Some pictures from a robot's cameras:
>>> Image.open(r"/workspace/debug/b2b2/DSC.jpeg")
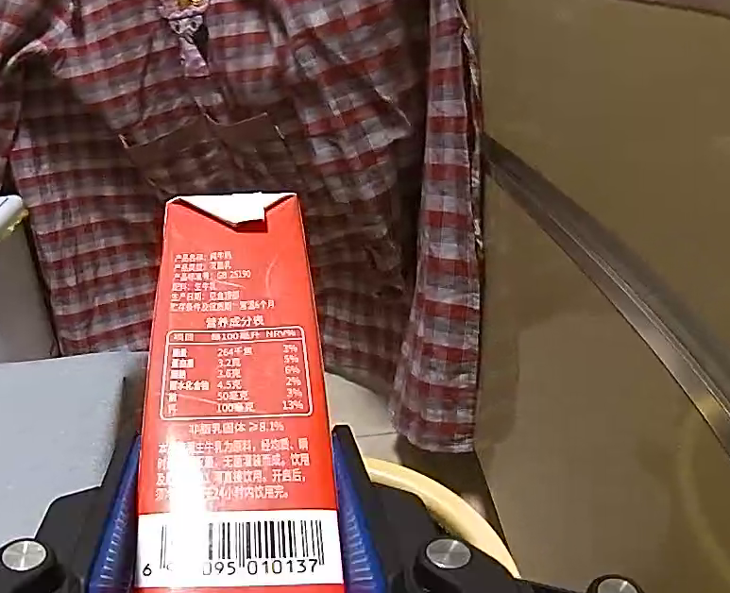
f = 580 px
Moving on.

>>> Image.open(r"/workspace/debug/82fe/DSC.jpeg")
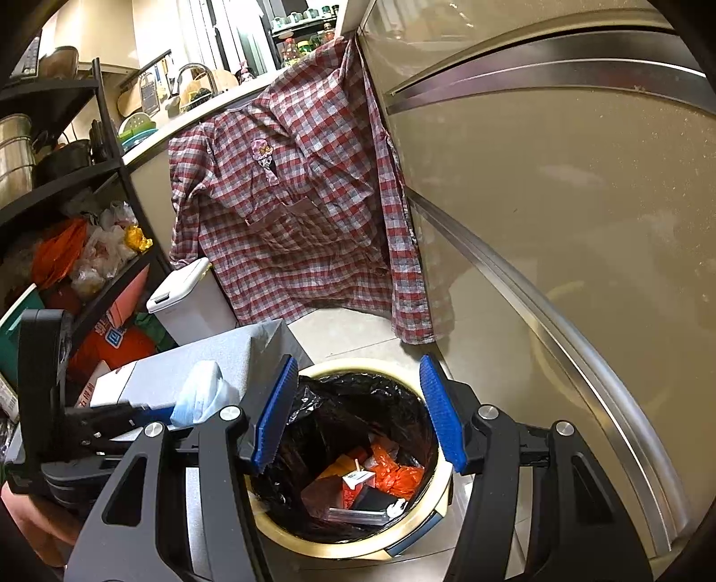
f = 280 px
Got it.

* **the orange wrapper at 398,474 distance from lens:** 39.0 cm
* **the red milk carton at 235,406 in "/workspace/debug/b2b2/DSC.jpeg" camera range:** 10.9 cm
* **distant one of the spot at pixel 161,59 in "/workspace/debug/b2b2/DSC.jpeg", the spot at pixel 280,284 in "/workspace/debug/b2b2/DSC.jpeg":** The spot at pixel 161,59 in "/workspace/debug/b2b2/DSC.jpeg"
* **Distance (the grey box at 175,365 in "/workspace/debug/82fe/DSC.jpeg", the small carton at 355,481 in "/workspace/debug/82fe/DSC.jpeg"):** 39.9 cm
